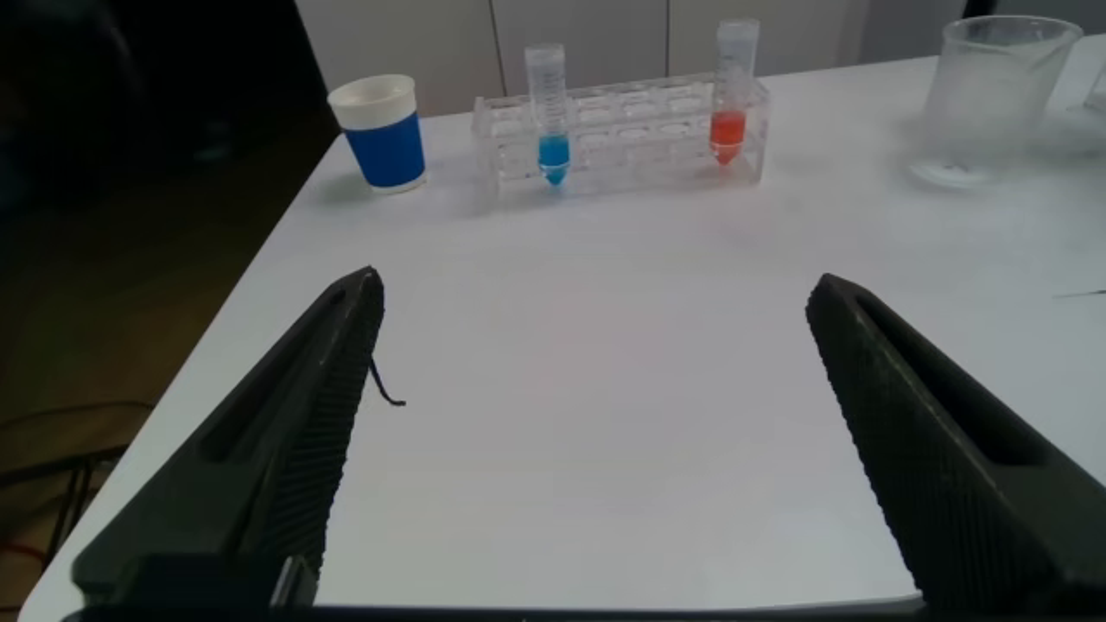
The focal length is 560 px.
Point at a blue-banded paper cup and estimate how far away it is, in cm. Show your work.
Position in the image: (370, 135)
Edge pixels: (369, 78), (384, 193)
Span in the image = sqrt((384 - 369)**2 + (193 - 78)**2) = 116 px
Real span ~ 10.8 cm
Depth = focal length * real span / span in the image = 560 * 10.8 / 116 = 52.1 cm
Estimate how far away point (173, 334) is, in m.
1.721
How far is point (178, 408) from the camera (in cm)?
35.1
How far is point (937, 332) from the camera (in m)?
0.324
